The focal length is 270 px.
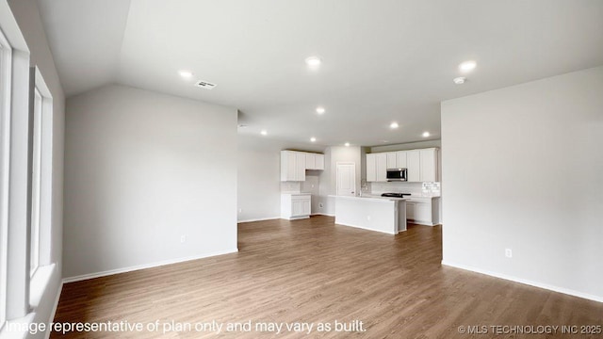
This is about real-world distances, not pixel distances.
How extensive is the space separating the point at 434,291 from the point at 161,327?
298 centimetres

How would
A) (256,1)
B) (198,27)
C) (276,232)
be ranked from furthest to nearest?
1. (276,232)
2. (198,27)
3. (256,1)

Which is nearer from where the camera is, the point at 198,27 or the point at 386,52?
the point at 198,27

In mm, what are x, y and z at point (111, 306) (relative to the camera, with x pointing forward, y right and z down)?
(2791, -1978, 1429)

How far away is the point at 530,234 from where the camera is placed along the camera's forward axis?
11.4 feet

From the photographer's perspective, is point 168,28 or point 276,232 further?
point 276,232

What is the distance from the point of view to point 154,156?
4.04 m

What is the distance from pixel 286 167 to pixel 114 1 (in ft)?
23.6

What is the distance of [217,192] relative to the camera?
15.3 ft

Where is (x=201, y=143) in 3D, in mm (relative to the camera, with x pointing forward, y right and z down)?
(4500, -1686, -435)

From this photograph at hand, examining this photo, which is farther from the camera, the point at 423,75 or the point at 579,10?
the point at 423,75

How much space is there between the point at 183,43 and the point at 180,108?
1.89 meters

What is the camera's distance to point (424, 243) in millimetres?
5652

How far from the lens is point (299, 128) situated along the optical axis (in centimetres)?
690

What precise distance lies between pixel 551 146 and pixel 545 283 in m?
1.73

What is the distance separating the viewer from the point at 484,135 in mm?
3887

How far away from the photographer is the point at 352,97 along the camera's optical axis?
14.0ft

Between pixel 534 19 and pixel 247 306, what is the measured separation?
366cm

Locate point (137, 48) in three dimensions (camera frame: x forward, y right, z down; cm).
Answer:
(271, -167, -123)

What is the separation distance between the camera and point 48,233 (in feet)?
8.20

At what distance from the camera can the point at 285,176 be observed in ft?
29.5

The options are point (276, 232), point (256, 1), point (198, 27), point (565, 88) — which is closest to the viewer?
point (256, 1)

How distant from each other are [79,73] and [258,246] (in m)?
3.87
